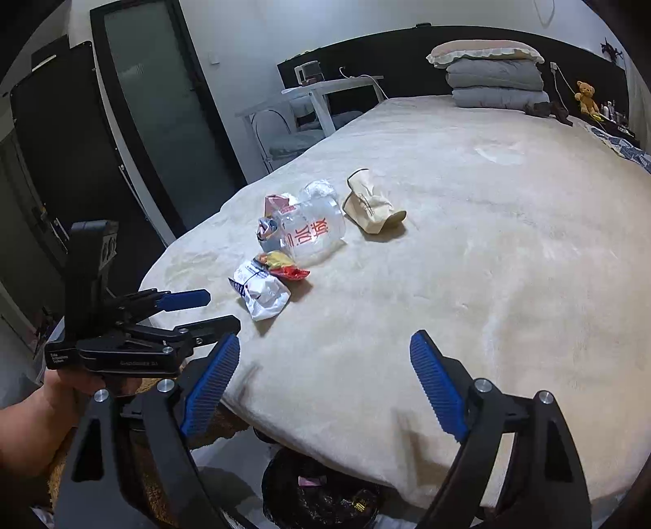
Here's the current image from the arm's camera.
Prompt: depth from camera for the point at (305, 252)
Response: About 0.290 metres.

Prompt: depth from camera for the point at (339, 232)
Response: About 0.296 metres.

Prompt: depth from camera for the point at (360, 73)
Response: About 1.485 metres.

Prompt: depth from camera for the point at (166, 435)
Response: About 0.049 metres.

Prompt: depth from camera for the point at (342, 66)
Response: About 1.491 metres.

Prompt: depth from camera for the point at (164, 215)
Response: About 1.307 metres.

